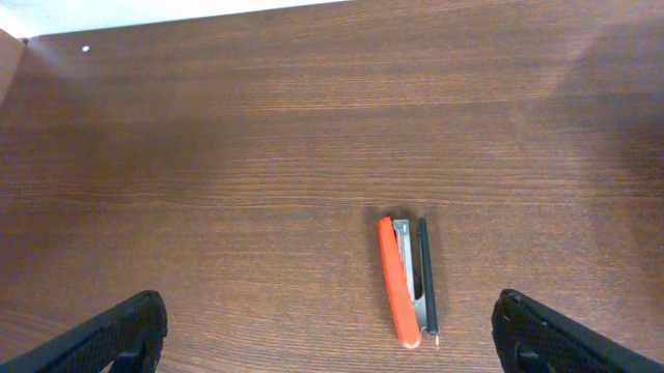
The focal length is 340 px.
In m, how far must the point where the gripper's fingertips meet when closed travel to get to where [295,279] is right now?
0.218

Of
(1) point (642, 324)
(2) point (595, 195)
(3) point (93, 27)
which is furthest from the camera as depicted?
(3) point (93, 27)

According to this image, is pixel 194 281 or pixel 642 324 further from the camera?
pixel 194 281

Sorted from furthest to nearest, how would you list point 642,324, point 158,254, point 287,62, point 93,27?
point 93,27 → point 287,62 → point 158,254 → point 642,324

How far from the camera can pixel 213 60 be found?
1.335 ft

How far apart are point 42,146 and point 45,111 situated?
0.174 ft

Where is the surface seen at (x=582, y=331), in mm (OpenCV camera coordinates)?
(51, 29, 68)

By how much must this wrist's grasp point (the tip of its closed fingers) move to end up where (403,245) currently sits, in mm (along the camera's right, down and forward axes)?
(60, 14, 186)

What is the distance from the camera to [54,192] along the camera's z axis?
384mm

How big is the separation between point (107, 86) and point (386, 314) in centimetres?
43.0

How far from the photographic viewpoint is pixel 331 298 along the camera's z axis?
294mm

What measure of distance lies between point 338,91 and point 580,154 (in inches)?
9.24

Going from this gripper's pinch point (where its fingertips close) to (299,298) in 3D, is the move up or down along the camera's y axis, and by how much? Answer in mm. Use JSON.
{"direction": "down", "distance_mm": 65}

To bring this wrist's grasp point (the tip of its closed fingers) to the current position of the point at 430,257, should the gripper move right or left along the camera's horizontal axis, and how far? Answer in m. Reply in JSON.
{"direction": "right", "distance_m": 0.085}

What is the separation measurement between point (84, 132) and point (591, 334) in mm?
500

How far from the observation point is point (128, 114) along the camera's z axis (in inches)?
15.87

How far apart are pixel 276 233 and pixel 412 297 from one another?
0.447ft

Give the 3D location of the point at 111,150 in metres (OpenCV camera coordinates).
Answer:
(-0.257, -0.043, 0.389)

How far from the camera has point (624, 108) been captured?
302 millimetres

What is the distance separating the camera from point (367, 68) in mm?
363

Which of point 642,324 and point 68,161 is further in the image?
point 68,161

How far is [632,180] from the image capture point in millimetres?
282

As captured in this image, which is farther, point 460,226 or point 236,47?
point 236,47

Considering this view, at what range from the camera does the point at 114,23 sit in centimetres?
45.1

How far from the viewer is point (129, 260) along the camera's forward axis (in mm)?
340

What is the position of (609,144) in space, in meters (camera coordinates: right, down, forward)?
(0.245, -0.038, 0.294)

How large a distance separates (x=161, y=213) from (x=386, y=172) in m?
0.236
